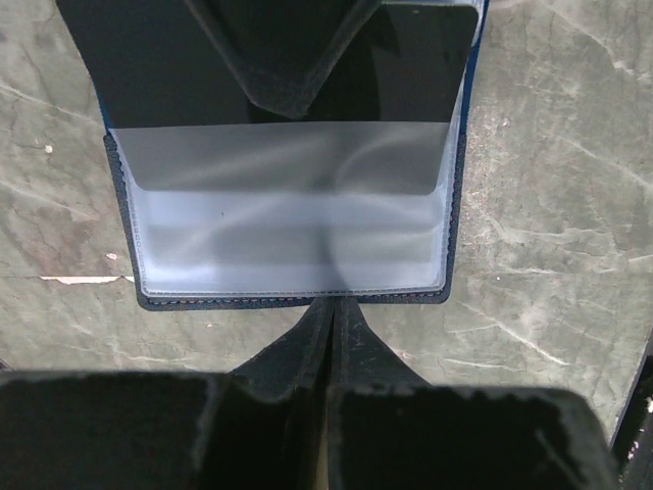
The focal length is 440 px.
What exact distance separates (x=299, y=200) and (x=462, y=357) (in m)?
0.090

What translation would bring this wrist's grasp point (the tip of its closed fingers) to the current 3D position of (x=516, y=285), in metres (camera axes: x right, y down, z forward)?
(0.063, -0.004, 0.002)

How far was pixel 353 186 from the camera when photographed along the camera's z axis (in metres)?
0.125

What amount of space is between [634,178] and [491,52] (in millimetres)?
64

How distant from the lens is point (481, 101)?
0.126 metres

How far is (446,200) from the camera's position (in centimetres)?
13.0

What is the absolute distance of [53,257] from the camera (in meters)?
0.148

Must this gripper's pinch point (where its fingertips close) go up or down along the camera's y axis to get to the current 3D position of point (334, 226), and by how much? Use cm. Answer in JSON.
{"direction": "up", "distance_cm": 2.4}

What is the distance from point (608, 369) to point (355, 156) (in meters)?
0.135

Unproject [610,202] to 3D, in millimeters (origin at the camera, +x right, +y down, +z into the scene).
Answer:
(94, -14, 138)

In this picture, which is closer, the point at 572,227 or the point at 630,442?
the point at 572,227

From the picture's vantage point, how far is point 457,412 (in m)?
0.032

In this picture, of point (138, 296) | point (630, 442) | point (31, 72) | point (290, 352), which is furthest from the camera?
point (630, 442)

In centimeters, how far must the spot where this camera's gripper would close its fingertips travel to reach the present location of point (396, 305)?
2.2

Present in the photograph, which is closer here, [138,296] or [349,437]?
[349,437]

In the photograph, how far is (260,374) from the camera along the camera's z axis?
7.8 cm

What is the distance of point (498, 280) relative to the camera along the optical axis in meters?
0.150

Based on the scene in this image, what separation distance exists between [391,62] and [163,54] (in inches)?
2.17

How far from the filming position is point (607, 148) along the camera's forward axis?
13.1 centimetres

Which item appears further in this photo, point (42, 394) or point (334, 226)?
point (334, 226)

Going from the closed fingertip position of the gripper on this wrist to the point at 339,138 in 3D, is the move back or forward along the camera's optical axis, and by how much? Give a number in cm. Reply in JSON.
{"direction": "back", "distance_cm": 3.0}

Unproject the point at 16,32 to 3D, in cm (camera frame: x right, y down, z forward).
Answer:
(-8.1, -5.6, 12.1)

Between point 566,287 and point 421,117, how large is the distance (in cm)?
8.5

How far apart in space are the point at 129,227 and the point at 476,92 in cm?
10.9

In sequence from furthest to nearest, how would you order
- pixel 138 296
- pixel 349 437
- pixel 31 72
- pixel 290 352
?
pixel 138 296
pixel 31 72
pixel 290 352
pixel 349 437

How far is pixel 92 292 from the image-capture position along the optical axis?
0.502 feet

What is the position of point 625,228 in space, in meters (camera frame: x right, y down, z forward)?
(0.101, -0.006, 0.142)
